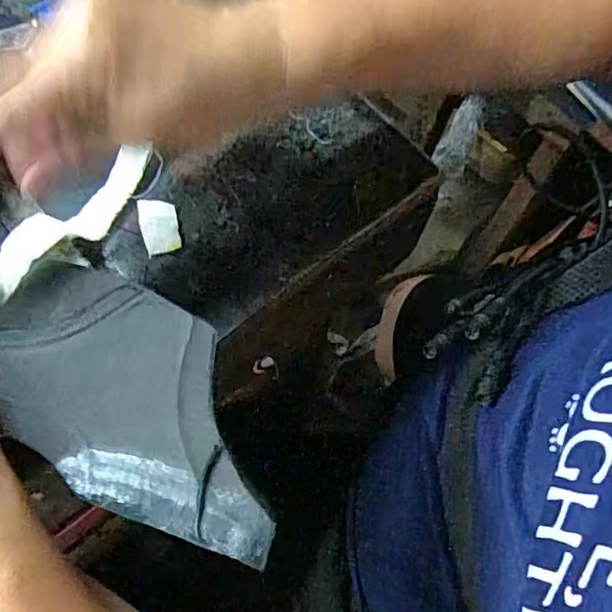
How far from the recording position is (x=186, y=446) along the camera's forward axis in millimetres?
193

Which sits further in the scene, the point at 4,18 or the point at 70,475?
the point at 4,18

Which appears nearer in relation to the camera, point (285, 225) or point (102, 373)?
point (102, 373)

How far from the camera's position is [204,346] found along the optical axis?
0.717 feet

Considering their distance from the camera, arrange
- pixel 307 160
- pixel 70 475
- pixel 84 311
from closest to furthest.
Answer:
pixel 70 475 < pixel 84 311 < pixel 307 160

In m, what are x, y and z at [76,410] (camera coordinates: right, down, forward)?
(-0.087, 0.039, 0.202)

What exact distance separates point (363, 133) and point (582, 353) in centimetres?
17.4

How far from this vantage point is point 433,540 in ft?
1.076

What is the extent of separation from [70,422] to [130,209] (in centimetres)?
15.7

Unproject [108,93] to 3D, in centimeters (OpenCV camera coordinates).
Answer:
(-7.9, -8.3, 22.9)

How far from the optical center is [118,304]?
23.4 cm

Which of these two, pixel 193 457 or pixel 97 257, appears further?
pixel 97 257

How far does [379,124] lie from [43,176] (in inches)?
7.83

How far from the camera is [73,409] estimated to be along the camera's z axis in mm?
203

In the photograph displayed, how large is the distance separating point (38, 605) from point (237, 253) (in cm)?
20.1

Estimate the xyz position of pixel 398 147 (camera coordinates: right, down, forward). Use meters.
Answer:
(0.053, -0.092, 0.351)

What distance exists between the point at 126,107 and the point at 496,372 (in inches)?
8.71

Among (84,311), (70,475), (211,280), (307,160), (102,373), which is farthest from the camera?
(307,160)

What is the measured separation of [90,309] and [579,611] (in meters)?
0.218

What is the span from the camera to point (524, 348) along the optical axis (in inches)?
12.80

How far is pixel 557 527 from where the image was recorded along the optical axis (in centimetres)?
22.6

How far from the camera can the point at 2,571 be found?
161mm

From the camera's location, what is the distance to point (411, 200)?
339mm
